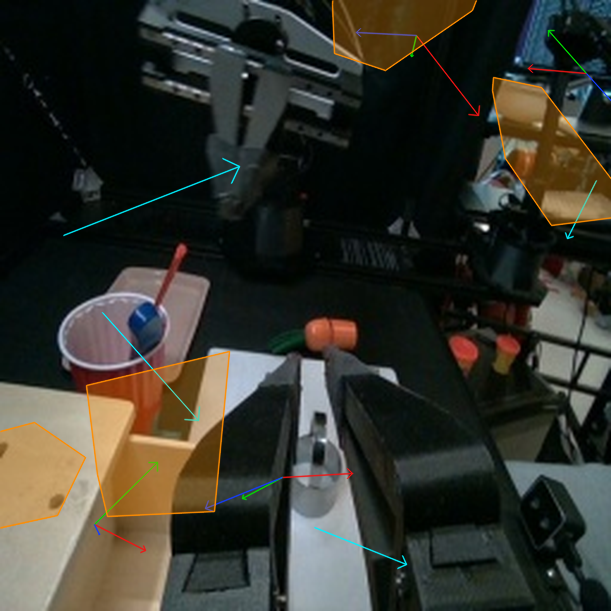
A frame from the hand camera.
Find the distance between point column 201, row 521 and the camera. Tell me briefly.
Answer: About 69 millimetres from the camera.
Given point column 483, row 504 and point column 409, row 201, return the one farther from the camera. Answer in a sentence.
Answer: Point column 409, row 201 is the more distant one.
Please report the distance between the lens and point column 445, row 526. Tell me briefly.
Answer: Estimated at 71 millimetres.
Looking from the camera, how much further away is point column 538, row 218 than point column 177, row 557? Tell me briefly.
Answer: Roughly 617 millimetres farther from the camera.
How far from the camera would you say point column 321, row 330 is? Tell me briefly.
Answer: Approximately 516 millimetres.
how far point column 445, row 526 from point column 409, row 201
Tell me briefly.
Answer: About 837 millimetres apart.
